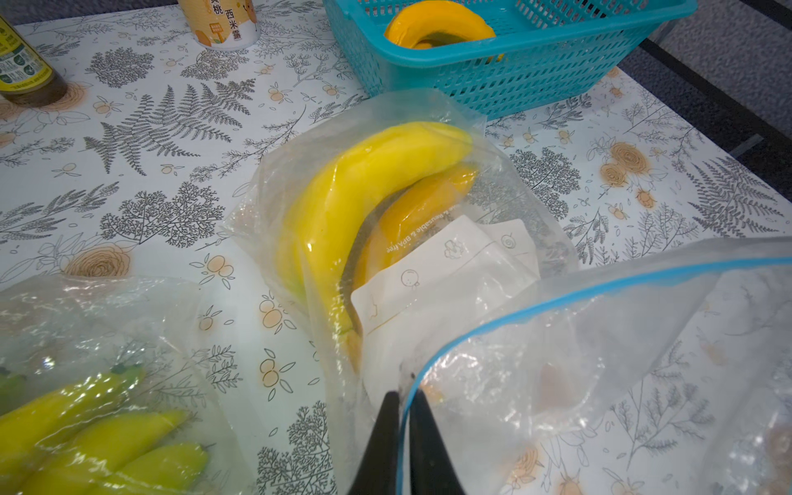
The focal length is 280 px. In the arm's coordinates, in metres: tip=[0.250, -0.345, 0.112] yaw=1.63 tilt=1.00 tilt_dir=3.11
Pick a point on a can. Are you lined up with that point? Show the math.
Can: at (221, 21)
Spot straight below the gripper: (400, 403)
Error right in the image ≈ -0.183 m
Error up in the image ≈ 0.338 m
Image right, in the arm's axes = (cos(yaw), sin(yaw)) = (cos(1.63), sin(1.63)) = (-0.059, 0.998)
Image up, in the arm's axes = (-sin(yaw), cos(yaw)) = (-0.998, -0.059)
Move = error right * image right + error up * image up = -0.183 * (-0.059, 0.998) + 0.338 * (-0.998, -0.059) = (-0.327, -0.203) m
New position = tip + move = (0.250, -0.345) + (-0.327, -0.203) = (-0.077, -0.548) m
Length of the move = sqrt((-0.327)^2 + (-0.203)^2) = 0.385 m
Lined up (within 0.02 m)? 0.385 >= 0.02, so no
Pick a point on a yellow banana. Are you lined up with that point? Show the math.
Yellow banana: at (119, 437)
Spot straight below the gripper: (400, 403)
Error right in the image ≈ -0.130 m
Error up in the image ≈ -0.011 m
Image right, in the arm's axes = (cos(yaw), sin(yaw)) = (cos(1.63), sin(1.63)) = (-0.059, 0.998)
Image up, in the arm's axes = (-sin(yaw), cos(yaw)) = (-0.998, -0.059)
Move = error right * image right + error up * image up = -0.130 * (-0.059, 0.998) + (-0.011) * (-0.998, -0.059) = (0.019, -0.129) m
New position = tip + move = (0.250, -0.345) + (0.019, -0.129) = (0.269, -0.474) m
Length of the move = sqrt(0.019^2 + (-0.129)^2) = 0.130 m
Lined up (within 0.02 m)? 0.130 >= 0.02, so no
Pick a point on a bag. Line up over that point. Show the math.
Bag: at (70, 347)
Spot straight below the gripper: (400, 403)
Error right in the image ≈ -0.191 m
Error up in the image ≈ 0.031 m
Image right, in the arm's axes = (cos(yaw), sin(yaw)) = (cos(1.63), sin(1.63)) = (-0.059, 0.998)
Image up, in the arm's axes = (-sin(yaw), cos(yaw)) = (-0.998, -0.059)
Move = error right * image right + error up * image up = -0.191 * (-0.059, 0.998) + 0.031 * (-0.998, -0.059) = (-0.020, -0.192) m
New position = tip + move = (0.250, -0.345) + (-0.020, -0.192) = (0.230, -0.537) m
Length of the move = sqrt((-0.020)^2 + (-0.192)^2) = 0.193 m
Already lined up (within 0.02 m)? 0.193 >= 0.02, so no
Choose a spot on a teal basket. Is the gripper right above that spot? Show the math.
Teal basket: at (559, 42)
Spot straight below the gripper: (400, 403)
Error right in the image ≈ 0.123 m
Error up in the image ≈ 0.230 m
Image right, in the arm's axes = (cos(yaw), sin(yaw)) = (cos(1.63), sin(1.63)) = (-0.059, 0.998)
Image up, in the arm's axes = (-sin(yaw), cos(yaw)) = (-0.998, -0.059)
Move = error right * image right + error up * image up = 0.123 * (-0.059, 0.998) + 0.230 * (-0.998, -0.059) = (-0.237, 0.109) m
New position = tip + move = (0.250, -0.345) + (-0.237, 0.109) = (0.013, -0.236) m
Length of the move = sqrt((-0.237)^2 + 0.109^2) = 0.261 m
Lined up (within 0.02 m)? 0.261 >= 0.02, so no
